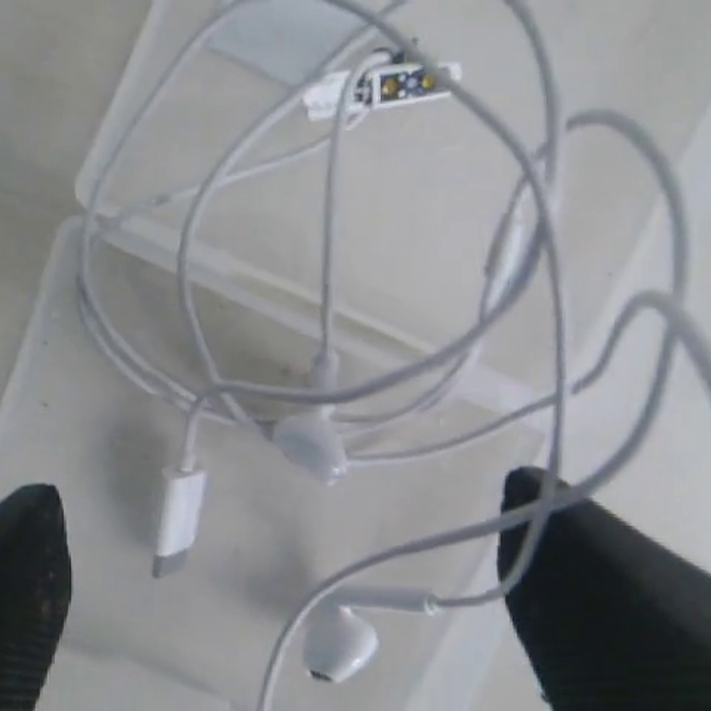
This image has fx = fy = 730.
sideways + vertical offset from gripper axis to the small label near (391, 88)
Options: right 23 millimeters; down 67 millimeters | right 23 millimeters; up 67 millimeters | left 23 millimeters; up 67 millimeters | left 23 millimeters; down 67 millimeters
right 23 millimeters; up 67 millimeters
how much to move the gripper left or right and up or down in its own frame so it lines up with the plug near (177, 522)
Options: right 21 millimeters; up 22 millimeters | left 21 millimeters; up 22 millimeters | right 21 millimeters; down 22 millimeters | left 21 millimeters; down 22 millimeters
left 21 millimeters; down 22 millimeters
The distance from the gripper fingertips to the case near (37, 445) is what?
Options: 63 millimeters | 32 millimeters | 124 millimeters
63 millimeters
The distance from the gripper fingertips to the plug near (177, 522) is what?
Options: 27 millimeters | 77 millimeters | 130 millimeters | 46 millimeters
46 millimeters
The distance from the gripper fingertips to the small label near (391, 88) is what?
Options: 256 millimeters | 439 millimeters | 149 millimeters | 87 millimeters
87 millimeters
